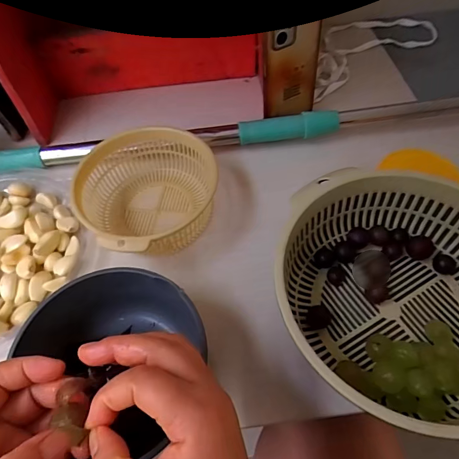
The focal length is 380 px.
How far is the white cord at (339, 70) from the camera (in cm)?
60.2
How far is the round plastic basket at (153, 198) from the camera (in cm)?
41.3
